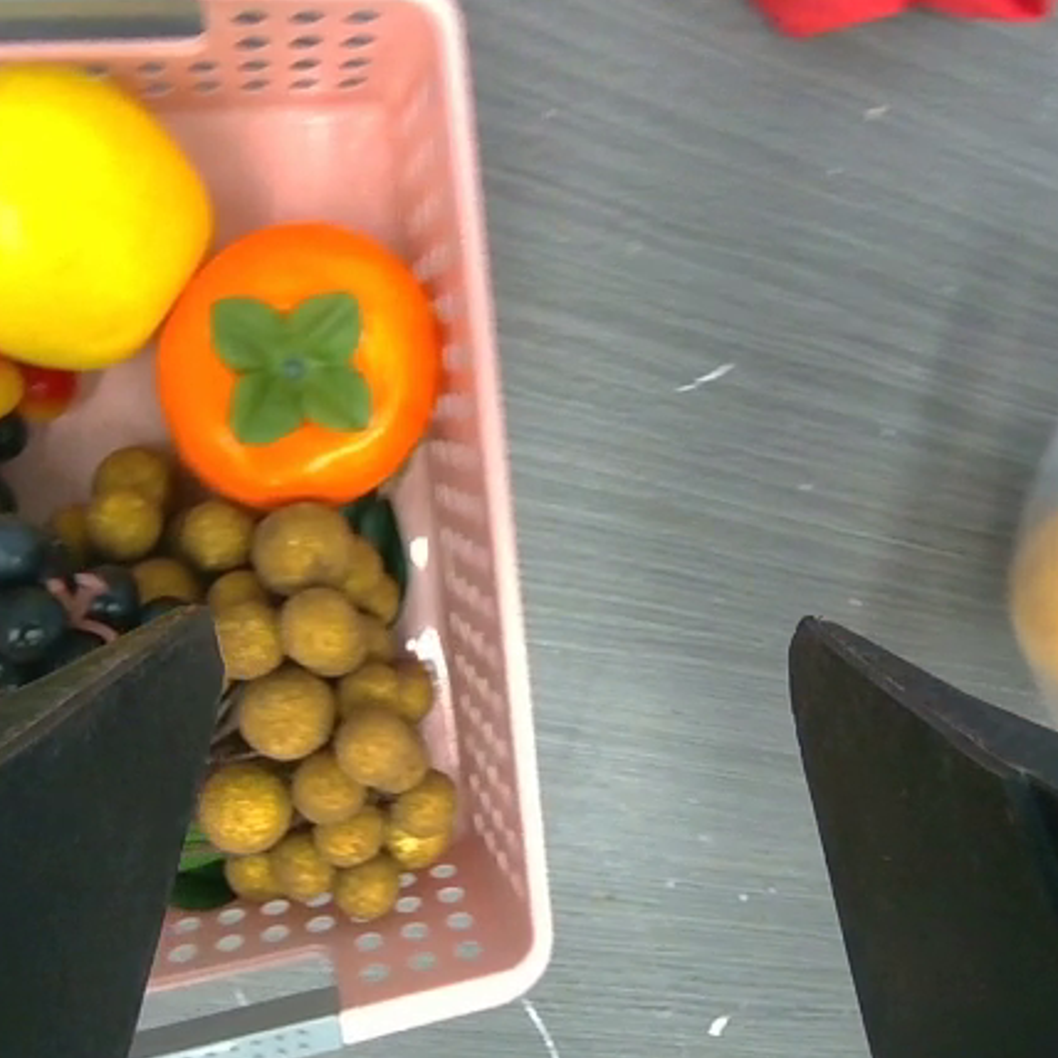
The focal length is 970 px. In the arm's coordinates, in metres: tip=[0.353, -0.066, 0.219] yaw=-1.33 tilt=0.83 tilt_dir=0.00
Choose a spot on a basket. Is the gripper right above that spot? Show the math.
Basket: pixel (305, 72)
Spot straight below the gripper: (369, 527)
Error right in the image ~ -0.022 m
Error up in the image ~ 0.141 m
Image right, in the arm's axes = (cos(yaw), sin(yaw)) = (cos(-1.33), sin(-1.33)) = (0.238, -0.971)
Image up, in the arm's axes = (-sin(yaw), cos(yaw)) = (0.971, 0.238)
Move = error right * image right + error up * image up = -0.022 * (0.238, -0.971) + 0.141 * (0.971, 0.238) = (0.132, 0.055) m
Target = tip + move = (0.353, -0.066) + (0.132, 0.055) = (0.485, -0.011) m
Distance to move = sqrt(0.132**2 + 0.055**2) = 0.143 m
Lined up (within 0.02 m)? 0.143 >= 0.02, so no
